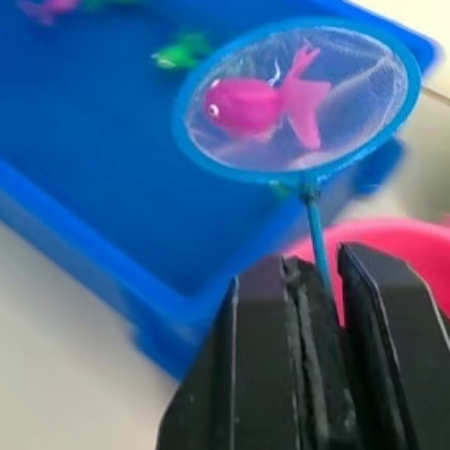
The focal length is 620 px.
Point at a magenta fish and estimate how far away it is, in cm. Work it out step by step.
Pixel: (63, 2)
Edge pixels: (27, 15), (80, 1)
Span in pixels = √((80 − 27)² + (15 − 1)²) = 55 px
Real span ≈ 3.6 cm
Distance = focal length × real span / span in pixels = 620 × 3.6 / 55 = 40.6 cm
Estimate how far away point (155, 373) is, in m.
0.285
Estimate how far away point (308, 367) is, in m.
0.065
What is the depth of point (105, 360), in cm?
28.9
